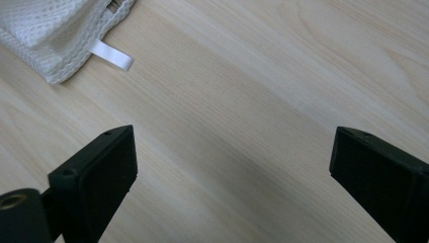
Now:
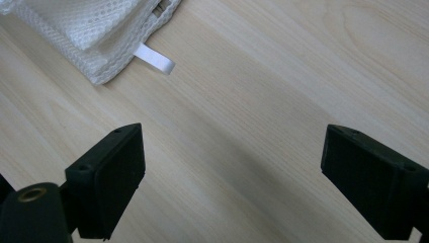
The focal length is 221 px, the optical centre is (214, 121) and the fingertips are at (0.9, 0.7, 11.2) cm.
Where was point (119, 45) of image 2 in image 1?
[74, 42]
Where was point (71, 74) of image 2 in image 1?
[27, 74]
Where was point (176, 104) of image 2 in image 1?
[136, 100]
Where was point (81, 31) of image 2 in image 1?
[27, 28]
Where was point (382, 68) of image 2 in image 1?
[337, 55]
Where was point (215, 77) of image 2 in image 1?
[174, 71]
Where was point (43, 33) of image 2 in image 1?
out of view
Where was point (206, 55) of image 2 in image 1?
[165, 49]
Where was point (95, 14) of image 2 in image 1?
[43, 10]
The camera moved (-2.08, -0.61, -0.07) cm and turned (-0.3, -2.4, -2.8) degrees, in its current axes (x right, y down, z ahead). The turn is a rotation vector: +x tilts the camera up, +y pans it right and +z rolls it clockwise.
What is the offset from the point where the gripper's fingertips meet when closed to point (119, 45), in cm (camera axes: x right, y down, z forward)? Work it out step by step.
Match in image 1: (74, 42)
Lens distortion: small
Corrected for the turn = (74, 42) rotated by (0.3, 2.4, 2.8) degrees = (90, 36)
Parallax in x = 90 − 119 = -29 px
Pixels from centre = 90 − 214 = -124 px
Depth = (focal length × move right − pixels from centre × move ahead) / parallax = (221 × (-2.08) − (-124) × (-0.07)) / (-29) = (-459.68 − 8.68) / (-29) = -468.36 / (-29) = 16.2 cm
Right of the camera = (x − centre x) × depth / focal length = (119 − 214) × 16.2 / 221 = -7.0 cm
Down from the camera = (y − centre y) × depth / focal length = (45 − 121) × 16.2 / 221 = -5.6 cm
From the fingertips = (right, down, depth) − fingertips = (-7.0, -5.6, 16.2) − (0.9, 0.7, 11.2) = (-7.9, -6.3, 5.0) cm
Between the fingers? no
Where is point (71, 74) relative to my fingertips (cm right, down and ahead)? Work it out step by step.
Match in image 1: (27, 74)
Lens distortion: small
Corrected for the turn = (27, 74) rotated by (0.3, 2.4, 2.8) degrees = (45, 66)
Parallax in x = 45 − 71 = -26 px
Pixels from centre = 45 − 214 = -169 px
Depth = (focal length × move right − pixels from centre × move ahead) / parallax = (221 × (-2.08) − (-169) × (-0.07)) / (-26) = (-459.68 − 11.83) / (-26) = -471.51 / (-26) = 18.1 cm
Right of the camera = (x − centre x) × depth / focal length = (71 − 214) × 18.1 / 221 = -11.7 cm
Down from the camera = (y − centre y) × depth / focal length = (74 − 121) × 18.1 / 221 = -3.8 cm
From the fingertips = (right, down, depth) − fingertips = (-11.7, -3.8, 18.1) − (0.9, 0.7, 11.2) = (-12.6, -4.5, 6.9) cm
Between the fingers? no
